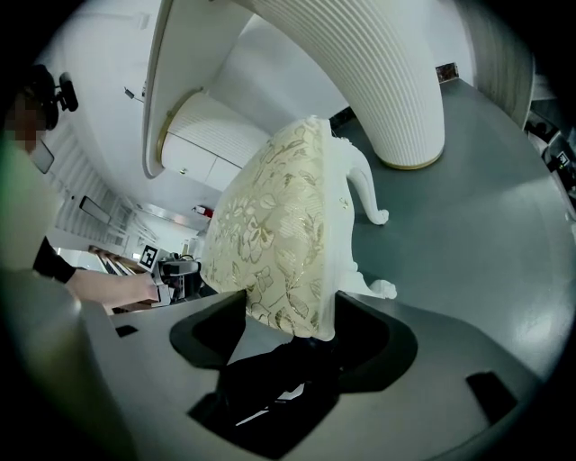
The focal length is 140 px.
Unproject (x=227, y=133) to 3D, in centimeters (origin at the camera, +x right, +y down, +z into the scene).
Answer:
(-25.2, -39.4, 45.9)

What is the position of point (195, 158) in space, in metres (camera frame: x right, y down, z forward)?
(-0.392, -0.304, 0.467)

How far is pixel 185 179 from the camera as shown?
129.6 centimetres

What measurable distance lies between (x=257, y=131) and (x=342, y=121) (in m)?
0.53

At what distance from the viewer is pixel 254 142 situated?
53.1 cm

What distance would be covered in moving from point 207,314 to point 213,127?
0.64m

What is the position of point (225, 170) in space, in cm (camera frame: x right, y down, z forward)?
(-28.1, -26.3, 54.2)

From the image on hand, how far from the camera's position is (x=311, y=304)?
0.248 feet

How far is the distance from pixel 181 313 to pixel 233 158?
61.0 cm

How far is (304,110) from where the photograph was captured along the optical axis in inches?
24.81

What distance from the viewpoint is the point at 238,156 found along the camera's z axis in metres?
0.52

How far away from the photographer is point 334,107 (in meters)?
0.59

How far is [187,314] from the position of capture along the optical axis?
0.144ft

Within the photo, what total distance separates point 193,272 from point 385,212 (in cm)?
53.7

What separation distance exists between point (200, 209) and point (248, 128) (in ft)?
5.77

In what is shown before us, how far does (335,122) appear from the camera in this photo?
2.206ft

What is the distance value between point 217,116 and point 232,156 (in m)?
0.18

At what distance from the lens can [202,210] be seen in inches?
71.95
